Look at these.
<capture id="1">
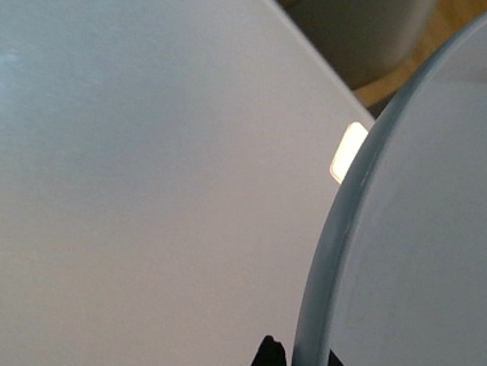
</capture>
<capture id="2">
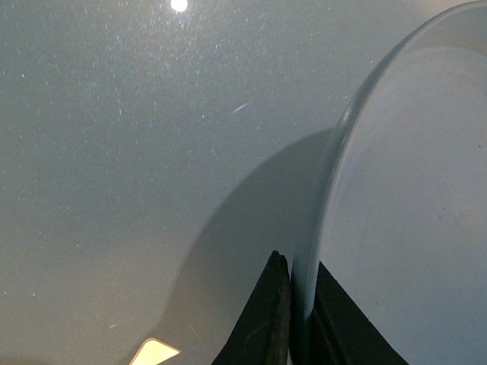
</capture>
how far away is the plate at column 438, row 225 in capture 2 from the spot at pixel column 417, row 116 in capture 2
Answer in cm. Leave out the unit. 4.2
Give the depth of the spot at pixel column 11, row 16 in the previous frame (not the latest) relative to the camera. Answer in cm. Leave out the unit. 38.9
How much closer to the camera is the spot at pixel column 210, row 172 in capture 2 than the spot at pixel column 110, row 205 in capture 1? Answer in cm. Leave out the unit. 24.3
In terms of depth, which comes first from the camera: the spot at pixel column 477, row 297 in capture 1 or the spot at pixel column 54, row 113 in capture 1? spot at pixel column 477, row 297 in capture 1
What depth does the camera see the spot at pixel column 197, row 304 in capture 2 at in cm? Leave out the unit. 15.0
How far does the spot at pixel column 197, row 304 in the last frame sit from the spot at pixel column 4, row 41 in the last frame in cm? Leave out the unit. 11.6
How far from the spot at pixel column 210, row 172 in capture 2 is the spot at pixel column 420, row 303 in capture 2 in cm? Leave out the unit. 9.3
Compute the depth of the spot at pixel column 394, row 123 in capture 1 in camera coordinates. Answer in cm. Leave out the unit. 9.3
